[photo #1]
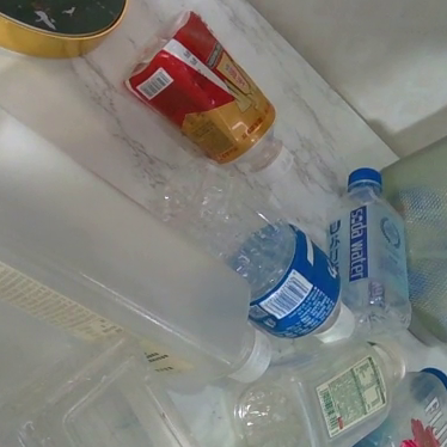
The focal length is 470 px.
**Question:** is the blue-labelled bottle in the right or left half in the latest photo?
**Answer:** Right.

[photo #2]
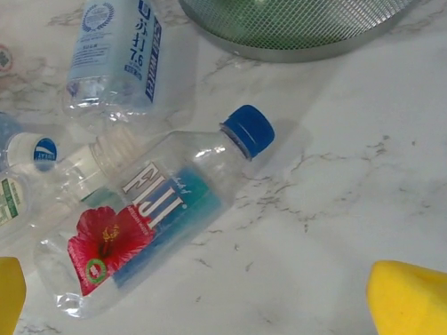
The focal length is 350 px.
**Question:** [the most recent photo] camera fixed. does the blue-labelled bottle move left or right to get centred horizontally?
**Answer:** Right.

